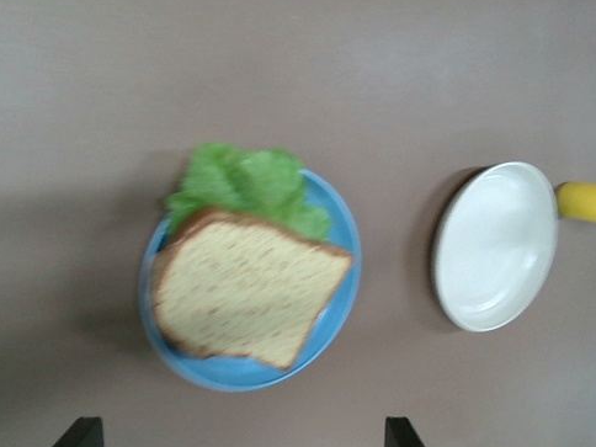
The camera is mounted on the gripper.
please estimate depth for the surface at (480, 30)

51.5 centimetres.

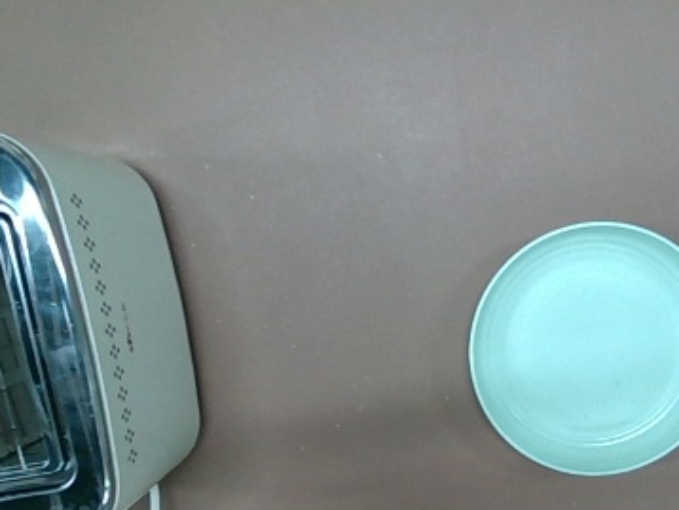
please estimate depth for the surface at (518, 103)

56.9 centimetres.

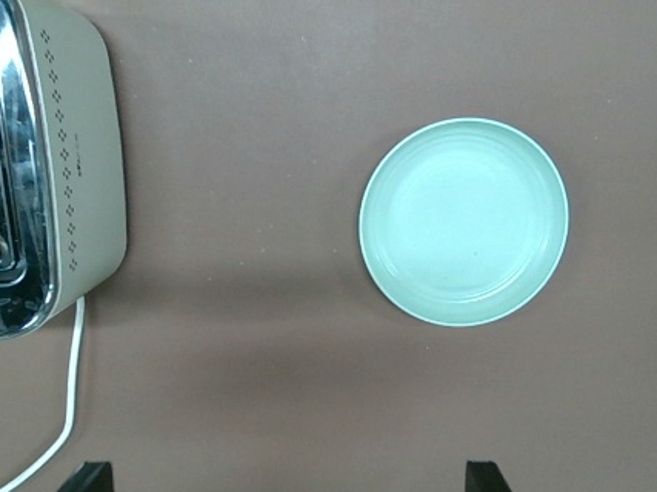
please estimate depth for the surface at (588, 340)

61.0 centimetres.

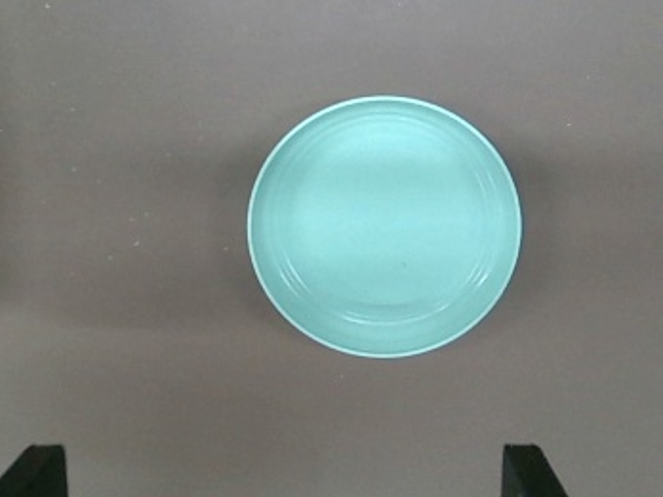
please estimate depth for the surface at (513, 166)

54.4 centimetres.

